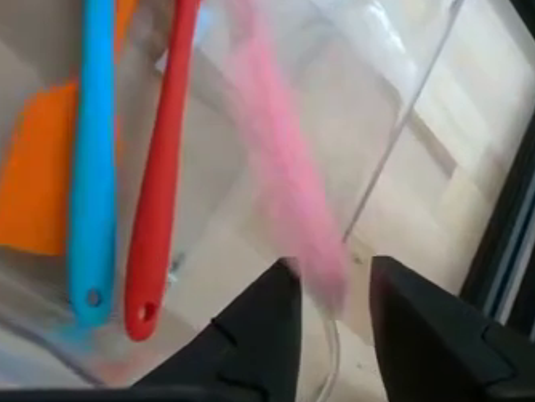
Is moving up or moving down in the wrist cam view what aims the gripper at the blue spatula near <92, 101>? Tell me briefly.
It's up.
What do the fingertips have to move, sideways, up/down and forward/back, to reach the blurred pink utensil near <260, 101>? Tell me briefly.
To get to the blurred pink utensil near <260, 101>: 2.8cm left, 1.2cm up and 15.2cm forward.
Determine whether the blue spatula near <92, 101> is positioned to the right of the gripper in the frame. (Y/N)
N
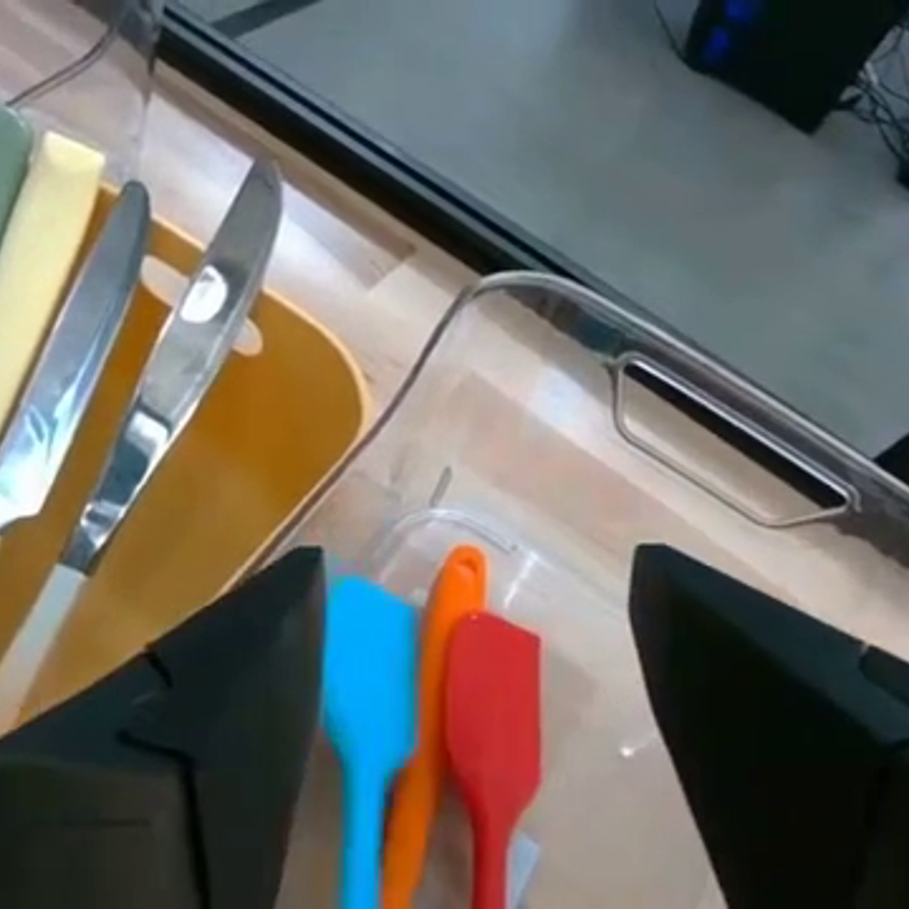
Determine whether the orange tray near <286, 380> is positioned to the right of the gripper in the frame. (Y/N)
N
